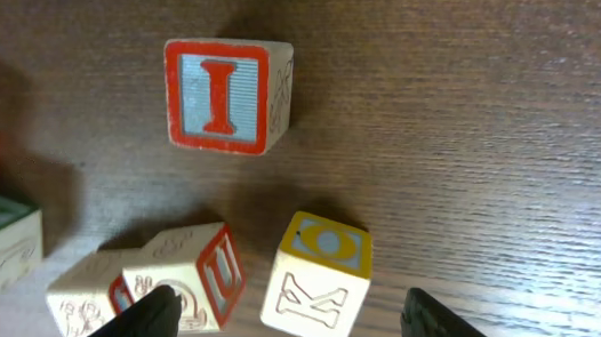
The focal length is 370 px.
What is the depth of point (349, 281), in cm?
11.1
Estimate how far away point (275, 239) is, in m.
0.148
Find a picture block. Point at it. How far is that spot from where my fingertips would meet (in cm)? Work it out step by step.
Where the fingertips would meet: pixel (287, 306), depth ≈ 9.5 cm
Picture block: pixel (229, 74), depth ≈ 9.9 cm
Forward = object depth - fingertip depth = 9.9 - 9.5 = 0.4 cm
Right of the fingertips ≈ -1.6 cm
Down from the fingertips ≈ -6.0 cm
Total distance = √(forward² + right² + down²) = √(0.4² + (-1.6)² + (-6.0)²) = 6.2 cm
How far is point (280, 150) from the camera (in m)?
0.135
